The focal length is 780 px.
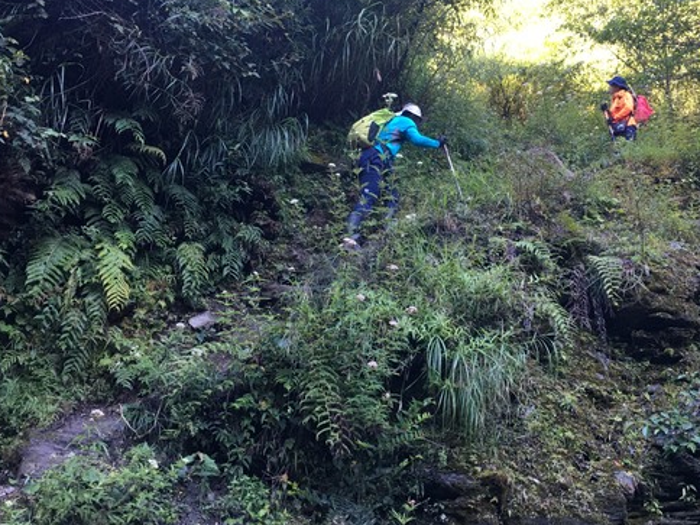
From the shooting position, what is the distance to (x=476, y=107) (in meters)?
12.2

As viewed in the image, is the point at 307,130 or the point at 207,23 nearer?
the point at 207,23

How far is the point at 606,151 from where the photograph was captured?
1161cm

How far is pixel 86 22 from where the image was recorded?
7.44m

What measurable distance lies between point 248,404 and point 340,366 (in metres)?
0.71

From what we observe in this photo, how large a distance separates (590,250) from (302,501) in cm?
414

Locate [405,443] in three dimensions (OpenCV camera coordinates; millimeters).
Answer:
(413, 1324, 5788)

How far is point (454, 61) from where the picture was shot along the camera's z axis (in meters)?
11.8

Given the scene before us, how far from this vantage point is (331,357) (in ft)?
19.2

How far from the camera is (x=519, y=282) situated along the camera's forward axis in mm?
7061

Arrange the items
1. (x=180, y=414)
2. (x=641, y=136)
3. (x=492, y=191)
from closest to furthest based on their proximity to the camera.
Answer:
1. (x=180, y=414)
2. (x=492, y=191)
3. (x=641, y=136)

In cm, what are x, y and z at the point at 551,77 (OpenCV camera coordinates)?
(376, -345, 1422)

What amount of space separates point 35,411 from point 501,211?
5.09 metres

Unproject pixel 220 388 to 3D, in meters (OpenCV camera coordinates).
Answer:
(-0.94, 0.91, 5.85)

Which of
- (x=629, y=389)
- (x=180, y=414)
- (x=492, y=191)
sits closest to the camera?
(x=180, y=414)

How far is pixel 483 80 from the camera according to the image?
13.5 m

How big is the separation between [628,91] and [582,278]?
5.63m

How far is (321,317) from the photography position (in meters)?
6.08

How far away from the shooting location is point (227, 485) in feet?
18.4

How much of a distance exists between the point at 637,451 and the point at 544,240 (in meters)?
2.60

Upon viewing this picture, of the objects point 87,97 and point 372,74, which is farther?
point 372,74

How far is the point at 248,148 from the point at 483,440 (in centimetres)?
454
